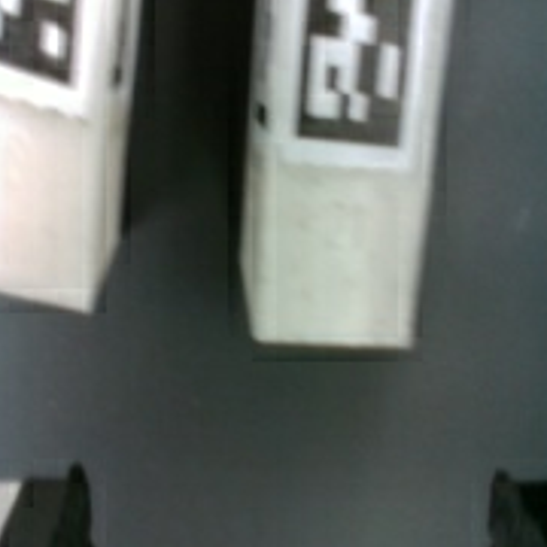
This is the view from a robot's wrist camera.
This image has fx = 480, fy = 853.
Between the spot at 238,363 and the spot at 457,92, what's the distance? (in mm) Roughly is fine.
65mm.
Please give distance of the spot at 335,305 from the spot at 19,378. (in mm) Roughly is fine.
76mm.
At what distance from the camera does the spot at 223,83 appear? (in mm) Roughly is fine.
109mm.
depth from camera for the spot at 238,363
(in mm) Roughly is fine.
121mm.
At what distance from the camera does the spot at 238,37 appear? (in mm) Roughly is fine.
108mm.
